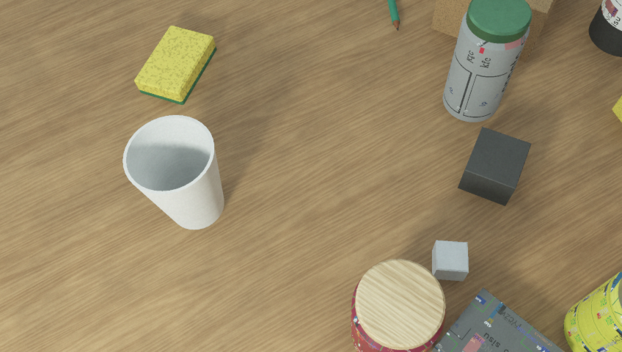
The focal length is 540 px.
Q: Report the depth value at pixel x=370, y=319. Report lengths in mm. Tell me briefly.
A: It's 430 millimetres away.
Q: Of the two, the jar near x=397, y=309 and pixel x=414, y=154, which is closest to the camera? Tell me briefly.
A: Going with the jar near x=397, y=309.
Q: What's the camera depth reading for the box near x=494, y=166 in mm? Tell me briefly.
A: Maybe 564 millimetres.
Q: Quick one: depth of the cup near x=174, y=166 in mm? Tell me briefly.
A: 586 millimetres.
